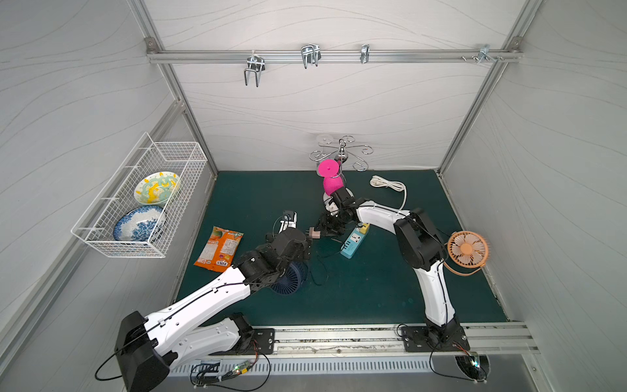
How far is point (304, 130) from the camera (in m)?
1.11
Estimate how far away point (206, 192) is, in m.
1.20
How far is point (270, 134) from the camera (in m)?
1.10
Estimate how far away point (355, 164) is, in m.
0.85
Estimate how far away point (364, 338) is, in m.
0.77
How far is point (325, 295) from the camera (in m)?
0.84
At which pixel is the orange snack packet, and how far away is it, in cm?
(221, 247), 93.5 cm
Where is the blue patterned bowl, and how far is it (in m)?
(141, 223), 0.642 m
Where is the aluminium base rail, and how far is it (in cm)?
(291, 340), 76.4 cm
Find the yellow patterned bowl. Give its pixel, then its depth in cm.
(156, 188), 71.6 cm
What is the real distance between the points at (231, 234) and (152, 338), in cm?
58.7
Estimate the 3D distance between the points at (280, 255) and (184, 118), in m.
0.79
